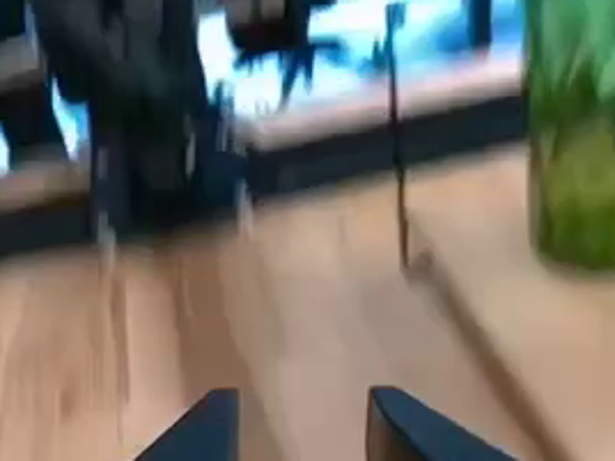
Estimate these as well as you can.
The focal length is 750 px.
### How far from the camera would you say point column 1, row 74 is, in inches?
about 13.8 in

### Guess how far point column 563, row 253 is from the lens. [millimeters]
about 416 mm

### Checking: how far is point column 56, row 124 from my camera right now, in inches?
about 14.7 in

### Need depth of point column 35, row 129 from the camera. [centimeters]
about 36.9 cm

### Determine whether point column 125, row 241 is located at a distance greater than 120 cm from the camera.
nope

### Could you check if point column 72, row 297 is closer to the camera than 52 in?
yep

